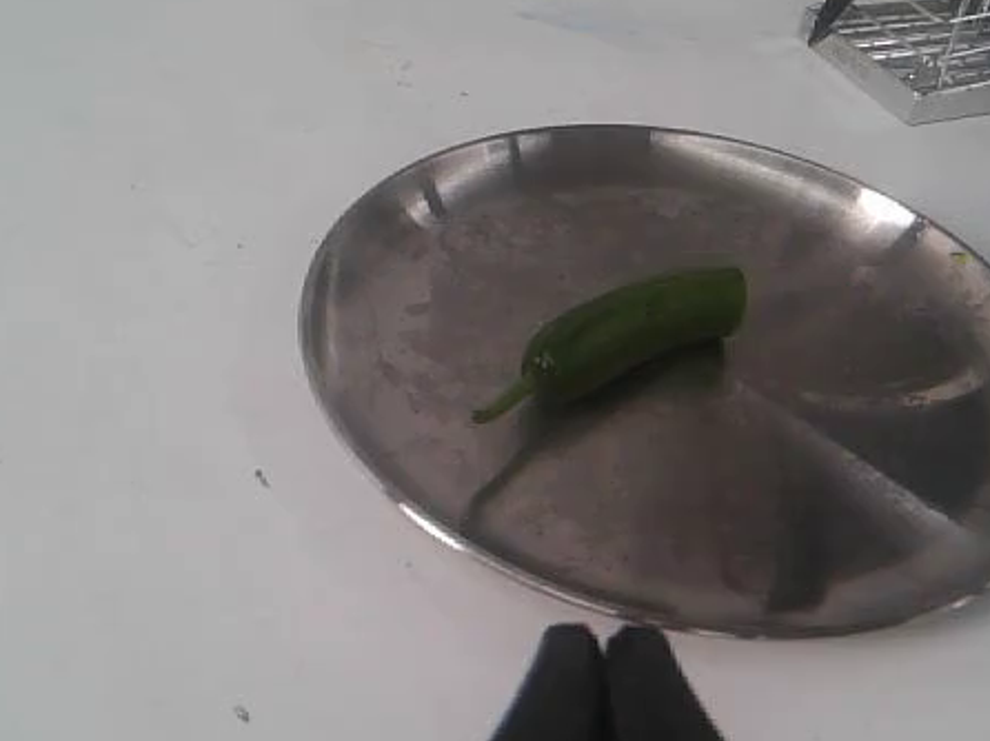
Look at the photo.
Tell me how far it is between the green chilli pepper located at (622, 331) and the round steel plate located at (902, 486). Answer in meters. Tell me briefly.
Best guess: 0.098 metres.
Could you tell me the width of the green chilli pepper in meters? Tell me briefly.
0.027 metres
